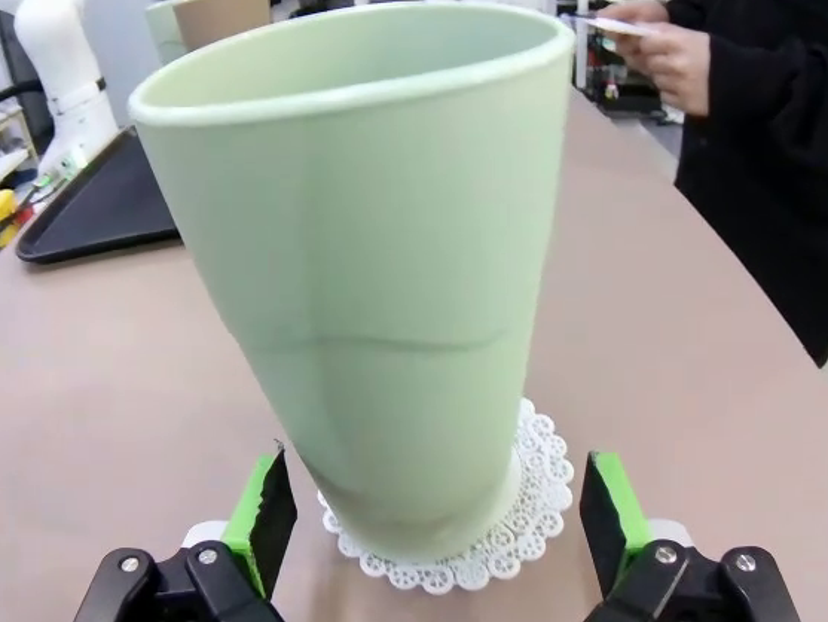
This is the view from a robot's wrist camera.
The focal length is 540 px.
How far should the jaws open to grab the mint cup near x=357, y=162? Width-wise, the mint cup near x=357, y=162 comes in at 68 millimeters.
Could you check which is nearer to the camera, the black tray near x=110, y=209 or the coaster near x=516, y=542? Of the black tray near x=110, y=209 and the coaster near x=516, y=542, nearest the camera position is the coaster.
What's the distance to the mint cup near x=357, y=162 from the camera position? The depth of the mint cup near x=357, y=162 is 68 millimeters.
